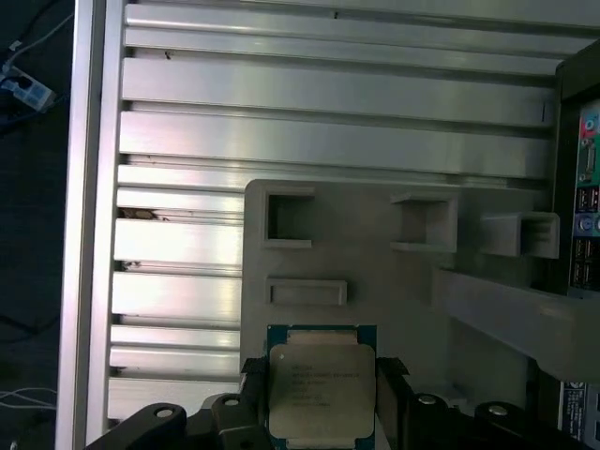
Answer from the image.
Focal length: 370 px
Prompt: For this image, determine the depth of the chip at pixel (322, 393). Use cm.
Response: Roughly 14.3 cm.

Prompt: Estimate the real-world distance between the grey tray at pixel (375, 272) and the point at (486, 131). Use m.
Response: Best guess: 0.138 m.

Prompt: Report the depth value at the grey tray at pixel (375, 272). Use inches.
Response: It's roughly 10.7 in from the lens.

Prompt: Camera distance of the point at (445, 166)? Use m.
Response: Roughly 0.280 m from the viewpoint.

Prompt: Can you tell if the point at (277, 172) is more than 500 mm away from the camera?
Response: No

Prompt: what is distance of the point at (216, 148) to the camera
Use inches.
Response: That's 10.8 in.

